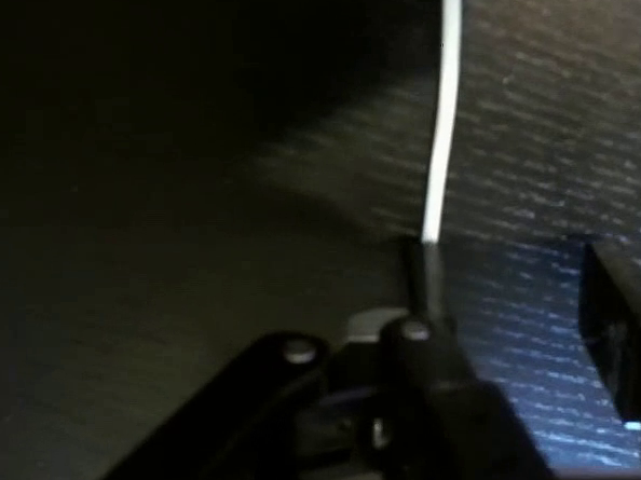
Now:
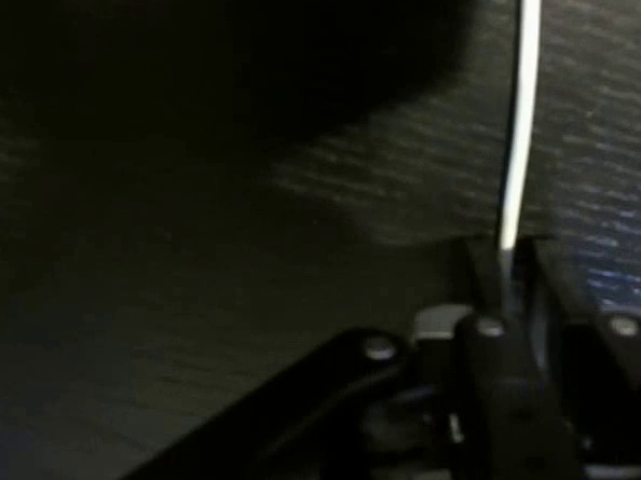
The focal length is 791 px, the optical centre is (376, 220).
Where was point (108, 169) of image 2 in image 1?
[11, 118]
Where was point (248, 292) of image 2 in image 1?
[159, 253]
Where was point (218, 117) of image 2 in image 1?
[126, 67]
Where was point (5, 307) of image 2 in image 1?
out of view
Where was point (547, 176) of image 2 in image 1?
[464, 143]
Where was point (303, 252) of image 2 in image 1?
[215, 213]
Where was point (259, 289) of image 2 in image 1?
[170, 250]
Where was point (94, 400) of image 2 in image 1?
out of view
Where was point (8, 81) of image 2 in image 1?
out of view
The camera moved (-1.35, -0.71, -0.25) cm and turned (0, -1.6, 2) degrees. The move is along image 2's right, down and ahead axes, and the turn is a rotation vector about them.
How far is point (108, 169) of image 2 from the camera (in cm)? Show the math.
In image 1: (11, 118)
Lens distortion: small
With the camera's turn undone = (11, 118) rotated by (0, 1.6, -2) degrees = (34, 132)
Parallax in x = 34 − 108 = -74 px
Pixels from centre = 34 − 376 = -342 px
Depth = (focal length × move right − pixels from centre × move ahead) / parallax = (791 × (-1.35) − (-342) × (-0.25)) / (-74) = (-1067.85 − 85.5) / (-74) = -1153.35 / (-74) = 15.6 cm
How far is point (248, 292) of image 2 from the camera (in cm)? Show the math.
In image 1: (159, 253)
Lens distortion: small
With the camera's turn undone = (159, 253) rotated by (0, 1.6, -2) degrees = (184, 260)
Parallax in x = 184 − 248 = -64 px
Pixels from centre = 184 − 376 = -192 px
Depth = (focal length × move right − pixels from centre × move ahead) / parallax = (791 × (-1.35) − (-192) × (-0.25)) / (-64) = (-1067.85 − 48) / (-64) = -1115.85 / (-64) = 17.4 cm
